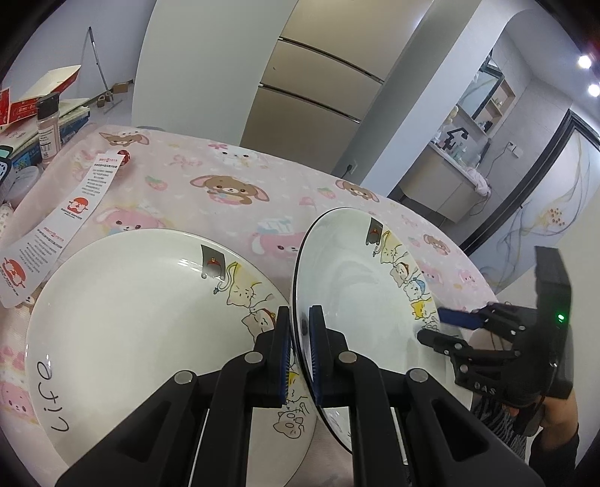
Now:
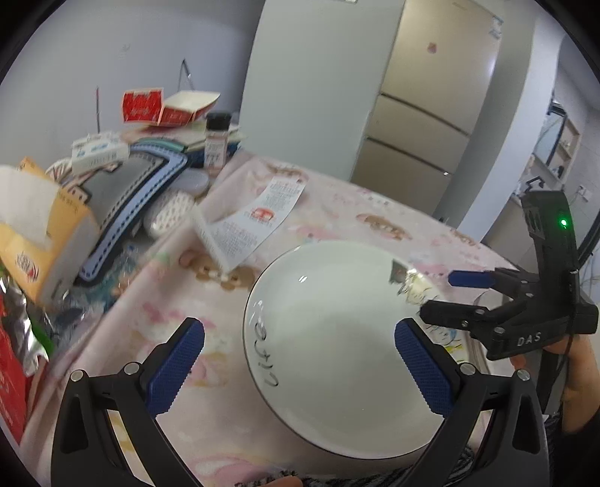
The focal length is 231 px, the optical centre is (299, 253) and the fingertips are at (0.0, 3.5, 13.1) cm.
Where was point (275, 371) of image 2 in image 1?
[64, 413]
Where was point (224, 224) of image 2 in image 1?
[37, 232]
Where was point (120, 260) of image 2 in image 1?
out of view
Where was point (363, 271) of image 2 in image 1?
[162, 264]
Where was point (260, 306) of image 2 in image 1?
[40, 341]
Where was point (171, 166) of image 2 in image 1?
out of view
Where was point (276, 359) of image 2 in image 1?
[65, 399]
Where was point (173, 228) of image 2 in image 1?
out of view
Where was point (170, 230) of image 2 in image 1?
out of view
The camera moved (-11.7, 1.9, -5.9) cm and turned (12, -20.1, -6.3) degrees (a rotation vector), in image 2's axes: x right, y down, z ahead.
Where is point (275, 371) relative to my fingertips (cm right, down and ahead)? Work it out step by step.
Match in image 1: (64, 413)
Lens distortion: too large to triangulate
Estimated depth ≈ 14.2 cm
Right of the camera ≈ -1.7 cm
Down from the camera ≈ 8.0 cm
From the fingertips = (right, down, depth) - fingertips = (-1.7, 8.0, 14.2) - (0.0, 3.5, 13.1) = (-1.7, 4.5, 1.1) cm
Between the fingers? no
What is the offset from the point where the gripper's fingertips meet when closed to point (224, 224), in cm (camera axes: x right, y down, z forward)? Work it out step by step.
Match in image 1: (37, 232)
Lens distortion: too large to triangulate
Estimated depth ≈ 25.1 cm
Right of the camera ≈ -8.5 cm
Down from the camera ≈ -3.2 cm
From the fingertips = (right, down, depth) - fingertips = (-8.5, -3.2, 25.1) - (0.0, 3.5, 13.1) = (-8.5, -6.7, 12.0) cm
Between the fingers? no
